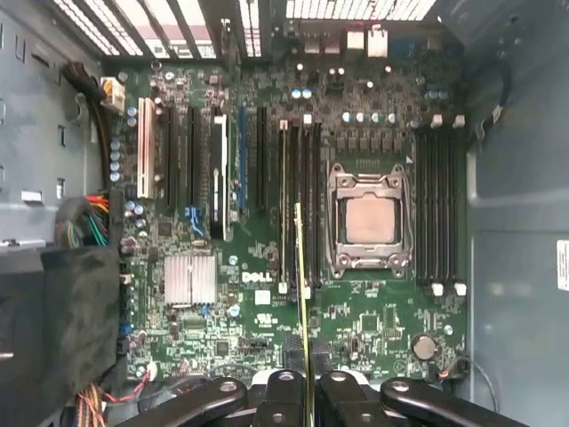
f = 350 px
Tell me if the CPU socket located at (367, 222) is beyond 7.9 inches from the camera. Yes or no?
Yes.
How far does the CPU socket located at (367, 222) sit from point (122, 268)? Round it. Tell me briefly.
Somewhere around 9 inches.
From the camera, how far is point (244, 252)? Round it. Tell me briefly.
Maybe 12 inches.
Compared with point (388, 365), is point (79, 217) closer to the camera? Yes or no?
Yes.
